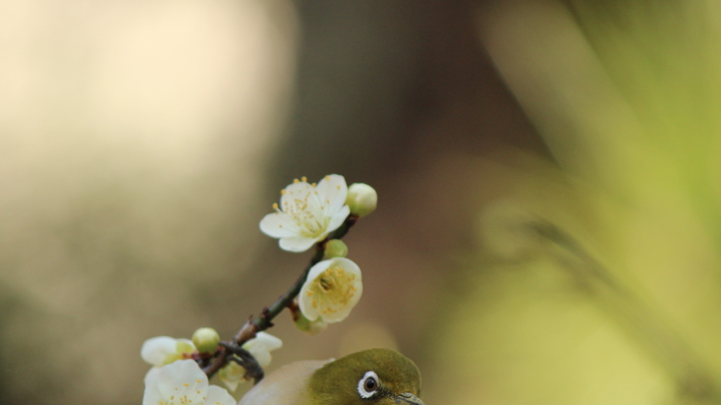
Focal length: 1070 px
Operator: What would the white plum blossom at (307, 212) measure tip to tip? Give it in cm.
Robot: 2.2
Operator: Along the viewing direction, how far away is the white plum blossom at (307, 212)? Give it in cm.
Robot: 25.1
